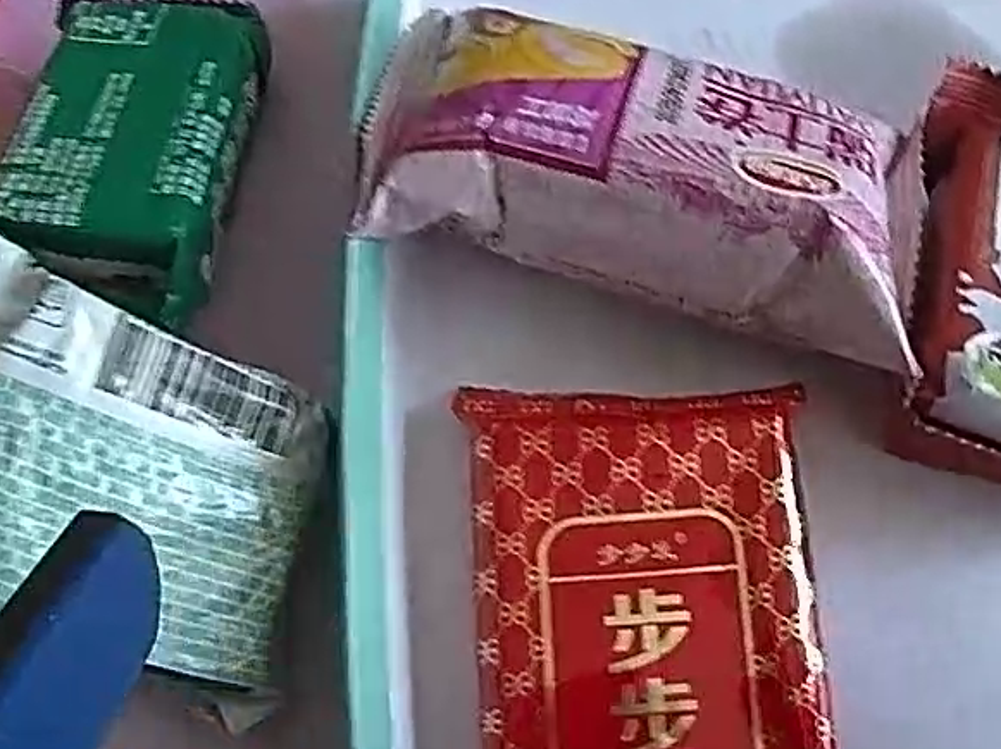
Input: Suppose a caption reads 'the silver-green packet seen at <111, 469> appears on the right side of the purple packet seen at <648, 188>'. Is the caption correct? Answer in JSON.
Output: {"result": "no"}
Input: With y measured upward from the image's bottom edge, which of the purple packet seen at <648, 188> or the silver-green packet seen at <111, 469> comes first when sorting by y descending? Answer in JSON.
Output: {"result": "the purple packet"}
Input: Looking through the back of a transparency of this image, is the silver-green packet seen at <111, 469> on the left or right of the purple packet seen at <648, 188>? Answer in JSON.
Output: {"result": "right"}
Input: Sweeping your gaze down the frame from its upper edge, which would you notice first, the silver-green packet seen at <111, 469> or the purple packet seen at <648, 188>? Answer in JSON.
Output: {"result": "the purple packet"}
